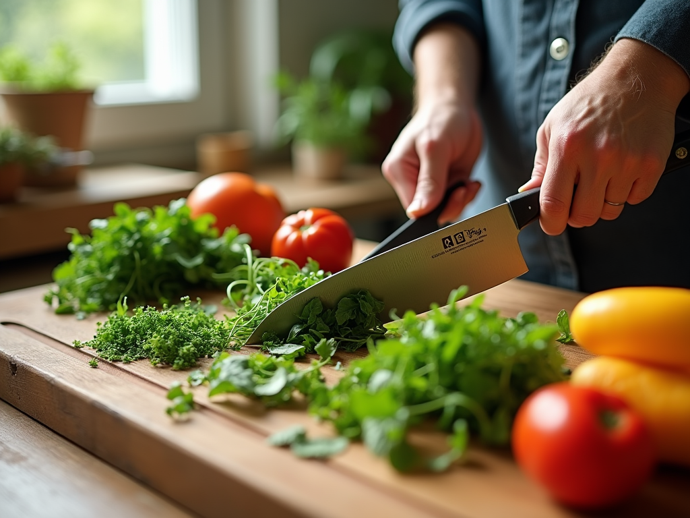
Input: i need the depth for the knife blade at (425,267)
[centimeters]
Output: Somewhere near 75.1 cm.
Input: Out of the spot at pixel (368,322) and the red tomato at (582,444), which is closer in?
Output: The red tomato at (582,444), by the look of it.
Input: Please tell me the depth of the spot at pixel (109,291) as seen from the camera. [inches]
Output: Close to 32.7 in.
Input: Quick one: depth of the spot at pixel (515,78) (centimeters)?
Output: Looks like 89.8 cm.
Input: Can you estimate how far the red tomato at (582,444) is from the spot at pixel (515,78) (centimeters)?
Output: They're about 40.8 cm apart.
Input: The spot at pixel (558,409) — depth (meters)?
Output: Close to 0.571 m.
